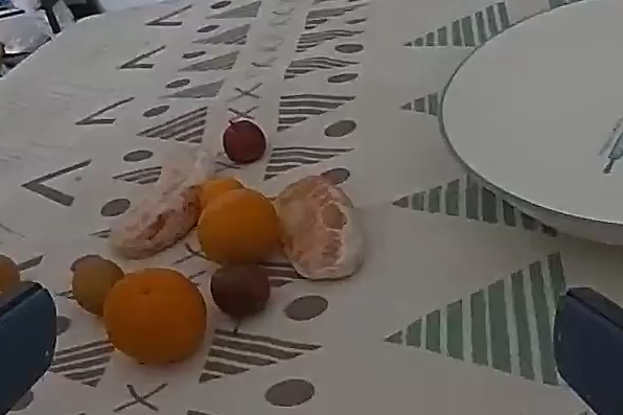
If the red fruit at (246,142) marks the destination, how far should the small orange fruit at (153,312) travel left/right, up/down and forward/back as the camera sees it? [cm] Answer: right: 2.9, then up: 6.1, then forward: 12.8
Estimate the width of the small orange fruit at (153,312): is it below 10 cm? Answer: Yes
